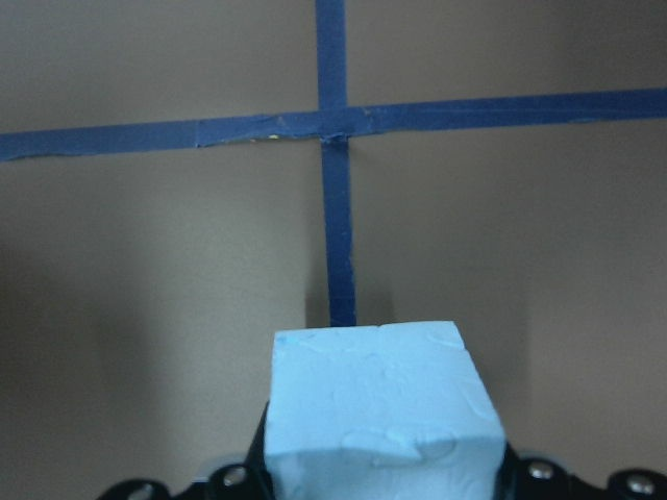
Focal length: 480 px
Tell me how far into the scene the surface at column 590, row 318 sits, measured from the camera. In cm, please.
Answer: 18.2 cm
At what distance from the camera does the surface at column 616, row 292 appear in cm?
Answer: 17.9 cm
What is the depth value of the surface at column 530, row 228 in cm?
Answer: 17.6 cm
Depth of the surface at column 236, row 247 from the viewer in cm?
Answer: 18.3 cm
How far off is the surface at column 420, row 282 from whoever took this picture in cm?
Answer: 18.2 cm
What distance is there between the surface at column 590, row 318 and the surface at column 530, row 228 in cm?
Answer: 4.2 cm
Estimate the camera's range to the surface at column 617, row 382. In cm, please.
Answer: 18.6 cm
